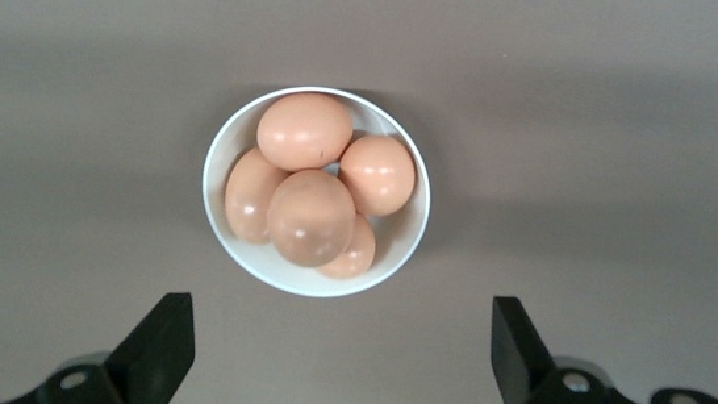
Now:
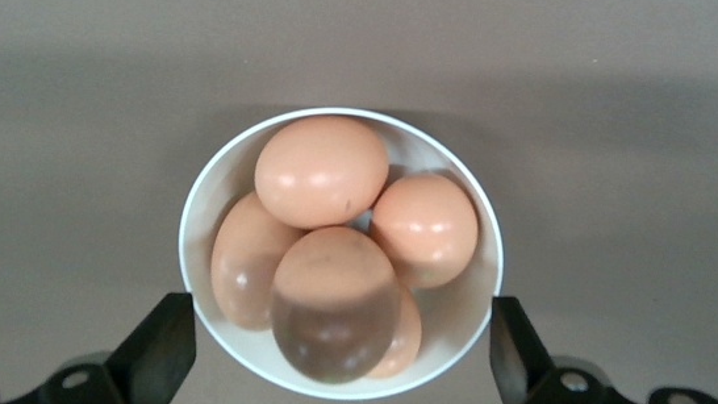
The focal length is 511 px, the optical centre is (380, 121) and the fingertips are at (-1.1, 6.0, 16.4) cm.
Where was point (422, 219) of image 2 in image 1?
[373, 164]
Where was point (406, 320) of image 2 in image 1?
[363, 238]
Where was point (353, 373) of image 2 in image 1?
[321, 258]
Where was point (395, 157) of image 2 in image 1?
[359, 124]
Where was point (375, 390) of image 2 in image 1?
[339, 288]
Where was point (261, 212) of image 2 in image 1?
[261, 160]
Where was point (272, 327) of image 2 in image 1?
[270, 239]
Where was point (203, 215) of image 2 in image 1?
[219, 162]
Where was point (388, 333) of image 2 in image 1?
[346, 238]
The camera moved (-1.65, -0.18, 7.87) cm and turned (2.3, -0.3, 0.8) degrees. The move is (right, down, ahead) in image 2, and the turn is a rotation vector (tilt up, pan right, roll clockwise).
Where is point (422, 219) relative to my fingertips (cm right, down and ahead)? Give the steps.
In image 1: (373, 164)
Lens distortion: small
Corrected for the turn = (373, 164) rotated by (-2.3, 0.3, -0.8) degrees = (376, 185)
Parallax in x = 376 - 422 = -46 px
Pixels from centre = 376 - 380 = -4 px
Depth = (focal length · move right - pixels from centre · move ahead) / parallax = (511 · (-1.65) - (-4) · 7.87) / (-46) = (-843.15 - (-31.48)) / (-46) = -811.67 / (-46) = 17.6 cm
Right of the camera = (x - centre x) · depth / focal length = (422 - 380) · 17.6 / 511 = 1.4 cm
Down from the camera = (y - centre y) · depth / focal length = (219 - 121) · 17.6 / 511 = 3.4 cm
From the fingertips = (right, down, depth) - fingertips = (1.4, 3.4, 17.6) - (-1.1, 6.0, 16.4) = (2.5, -2.6, 1.2) cm
If I closed now, would that point be between the fingertips? no
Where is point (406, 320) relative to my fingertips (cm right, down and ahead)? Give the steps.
In image 1: (363, 238)
Lens distortion: small
Corrected for the turn = (363, 238) rotated by (-2.3, 0.3, -0.8) degrees = (367, 260)
Parallax in y = 260 - 320 = -60 px
Pixels from centre = 260 - 121 = 139 px
Depth = (focal length · move down - pixels from centre · move ahead) / parallax = (511 · (-0.18) - 139 · 7.87) / (-60) = (-91.98 - 1093.93) / (-60) = -1185.91 / (-60) = 19.8 cm
Right of the camera = (x - centre x) · depth / focal length = (406 - 380) · 19.8 / 511 = 1.0 cm
Down from the camera = (y - centre y) · depth / focal length = (320 - 121) · 19.8 / 511 = 7.7 cm
From the fingertips = (right, down, depth) - fingertips = (1.0, 7.7, 19.8) - (-1.1, 6.0, 16.4) = (2.1, 1.7, 3.4) cm
If I closed now, would that point be between the fingertips? no
